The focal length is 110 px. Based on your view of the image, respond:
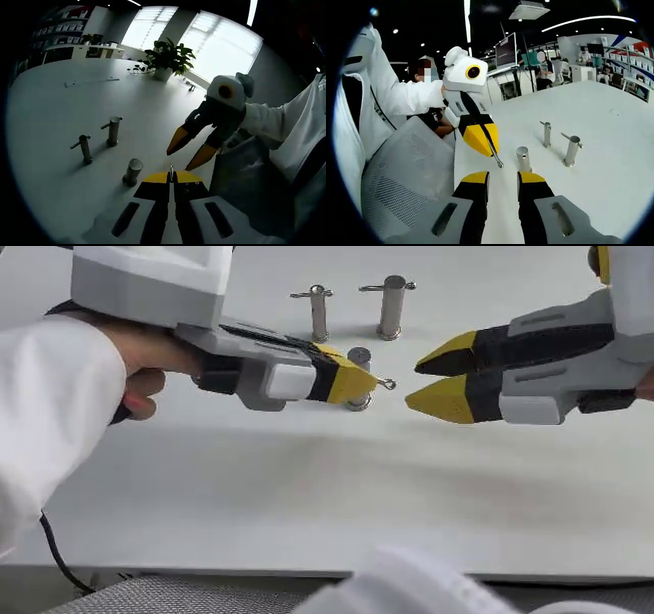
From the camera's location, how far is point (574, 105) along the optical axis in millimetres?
370

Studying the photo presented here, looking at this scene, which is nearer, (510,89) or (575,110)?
(575,110)

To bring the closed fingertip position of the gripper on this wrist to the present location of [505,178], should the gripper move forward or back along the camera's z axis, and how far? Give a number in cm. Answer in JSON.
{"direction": "forward", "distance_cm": 6.9}

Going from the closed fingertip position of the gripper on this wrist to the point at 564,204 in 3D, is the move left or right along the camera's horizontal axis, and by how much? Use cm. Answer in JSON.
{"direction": "right", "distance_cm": 3.8}

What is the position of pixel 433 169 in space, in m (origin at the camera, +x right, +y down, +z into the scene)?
(-0.165, 0.115, 0.221)

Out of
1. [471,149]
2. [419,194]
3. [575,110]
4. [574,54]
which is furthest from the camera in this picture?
[574,54]

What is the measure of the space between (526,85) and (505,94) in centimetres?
66.8

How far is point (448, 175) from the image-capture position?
24.5cm

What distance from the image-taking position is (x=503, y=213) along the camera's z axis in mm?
131

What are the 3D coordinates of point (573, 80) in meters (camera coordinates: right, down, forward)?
(2.359, -1.372, 2.576)

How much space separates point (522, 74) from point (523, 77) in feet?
0.256

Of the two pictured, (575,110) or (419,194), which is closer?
(419,194)

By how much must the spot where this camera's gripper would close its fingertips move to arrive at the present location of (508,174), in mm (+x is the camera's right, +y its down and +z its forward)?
(18, 40, 73)

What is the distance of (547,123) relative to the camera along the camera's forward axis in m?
0.208

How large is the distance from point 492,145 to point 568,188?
15.4 cm

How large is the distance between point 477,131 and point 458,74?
0.324 feet

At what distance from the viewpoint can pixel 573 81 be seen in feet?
8.575

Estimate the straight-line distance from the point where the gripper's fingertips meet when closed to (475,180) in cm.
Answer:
4.6

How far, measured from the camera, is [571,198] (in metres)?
0.115

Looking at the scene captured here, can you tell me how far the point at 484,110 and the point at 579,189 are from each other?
22.2cm

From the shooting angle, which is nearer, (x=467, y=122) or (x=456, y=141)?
(x=467, y=122)

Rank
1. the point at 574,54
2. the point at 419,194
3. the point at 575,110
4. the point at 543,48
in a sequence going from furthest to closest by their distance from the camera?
1. the point at 543,48
2. the point at 574,54
3. the point at 575,110
4. the point at 419,194

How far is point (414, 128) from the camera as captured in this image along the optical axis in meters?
0.225

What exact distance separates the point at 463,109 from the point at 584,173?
0.249 m

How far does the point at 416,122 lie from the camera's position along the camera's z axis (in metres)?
0.235

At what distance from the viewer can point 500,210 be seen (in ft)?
0.448

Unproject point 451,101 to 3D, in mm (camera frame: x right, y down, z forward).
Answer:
(-74, -36, 157)
